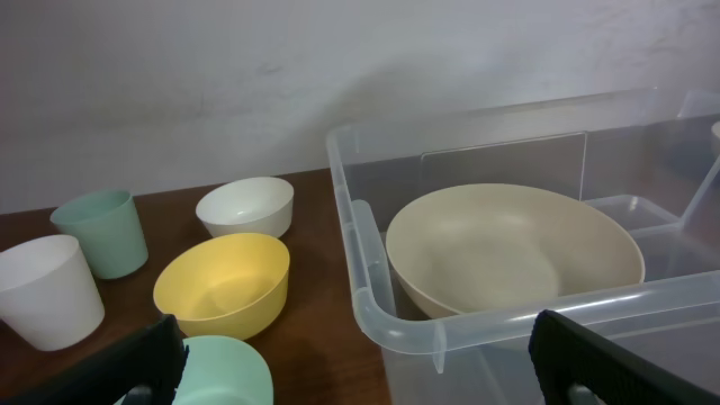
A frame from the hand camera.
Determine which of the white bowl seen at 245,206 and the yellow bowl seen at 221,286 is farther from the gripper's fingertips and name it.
The white bowl.
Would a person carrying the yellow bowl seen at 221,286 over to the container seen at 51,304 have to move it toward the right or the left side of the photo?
Left.
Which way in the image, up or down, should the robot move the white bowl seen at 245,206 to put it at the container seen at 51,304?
Down.
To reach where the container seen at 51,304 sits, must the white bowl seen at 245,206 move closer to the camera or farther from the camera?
Closer.
